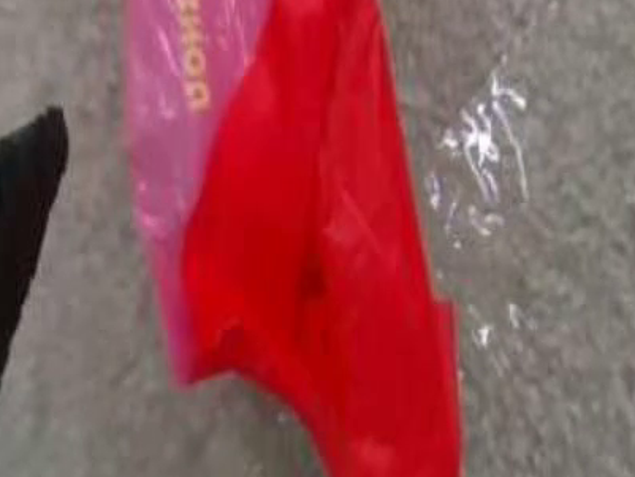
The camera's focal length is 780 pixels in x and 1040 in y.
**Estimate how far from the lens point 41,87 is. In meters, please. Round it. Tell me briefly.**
0.14m, roughly.

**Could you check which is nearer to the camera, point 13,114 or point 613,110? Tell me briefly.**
Point 13,114 is closest.

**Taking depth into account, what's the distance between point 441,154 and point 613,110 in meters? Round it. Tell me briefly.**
My estimate is 0.04m.

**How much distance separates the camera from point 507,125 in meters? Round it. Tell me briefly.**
Estimated at 0.16m.

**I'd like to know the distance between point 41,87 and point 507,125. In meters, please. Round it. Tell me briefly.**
The distance is about 0.09m.

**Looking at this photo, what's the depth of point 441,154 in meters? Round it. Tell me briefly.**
Its depth is about 0.16m.

